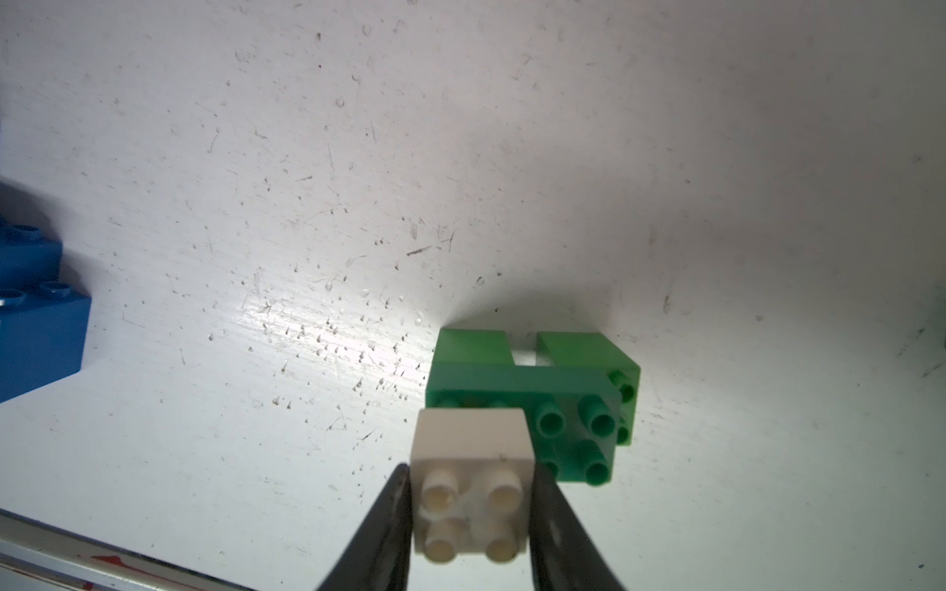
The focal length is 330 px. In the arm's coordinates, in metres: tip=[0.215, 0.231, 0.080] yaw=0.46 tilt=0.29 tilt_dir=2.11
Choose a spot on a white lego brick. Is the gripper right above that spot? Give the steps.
White lego brick: pixel (471, 452)
Spot straight below the gripper: (472, 481)
Offset right in the picture: about 0.000 m
Offset up in the picture: about 0.017 m
Picture right, in the arm's axes = (cos(yaw), sin(yaw)) = (cos(0.46), sin(0.46)) = (0.896, 0.444)
Picture up, in the arm's axes = (-sin(yaw), cos(yaw)) = (-0.444, 0.896)
Move = offset right * picture right + offset up * picture up = 0.000 * (0.896, 0.444) + 0.017 * (-0.444, 0.896) = (-0.008, 0.015) m
New position = tip + move = (0.215, 0.231) + (-0.008, 0.015) = (0.207, 0.246) m
Length of the move = sqrt((-0.008)^2 + 0.015^2) = 0.017 m
Lined up (within 0.02 m)? 0.017 < 0.02, so yes
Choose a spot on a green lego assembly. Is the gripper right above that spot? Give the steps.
Green lego assembly: pixel (569, 397)
Spot straight below the gripper: (472, 481)
Offset right in the picture: about 0.032 m
Offset up in the picture: about 0.015 m
Picture right, in the arm's axes = (cos(yaw), sin(yaw)) = (cos(0.46), sin(0.46)) = (0.896, 0.444)
Picture up, in the arm's axes = (-sin(yaw), cos(yaw)) = (-0.444, 0.896)
Move = offset right * picture right + offset up * picture up = 0.032 * (0.896, 0.444) + 0.015 * (-0.444, 0.896) = (0.022, 0.028) m
New position = tip + move = (0.215, 0.231) + (0.022, 0.028) = (0.237, 0.259) m
Length of the move = sqrt(0.022^2 + 0.028^2) = 0.036 m
Lined up (within 0.02 m)? 0.036 >= 0.02, so no
